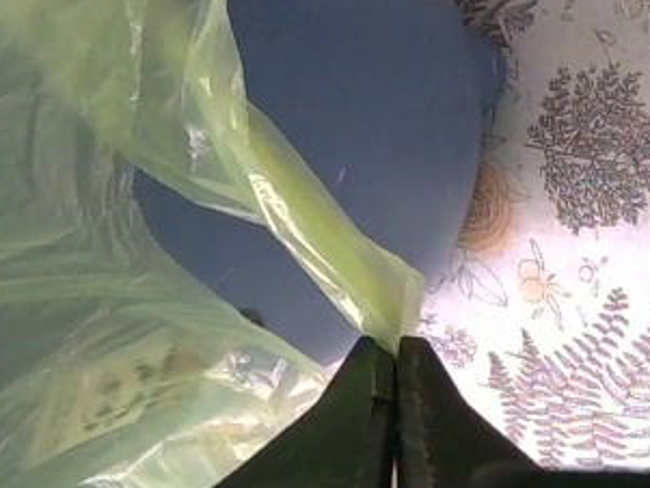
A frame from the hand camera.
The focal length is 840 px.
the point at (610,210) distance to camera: 30.6 cm
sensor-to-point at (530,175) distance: 32.5 cm
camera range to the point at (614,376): 31.2 cm
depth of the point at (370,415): 10.3 cm
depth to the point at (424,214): 27.3 cm
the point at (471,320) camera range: 35.2 cm
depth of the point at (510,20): 32.2 cm
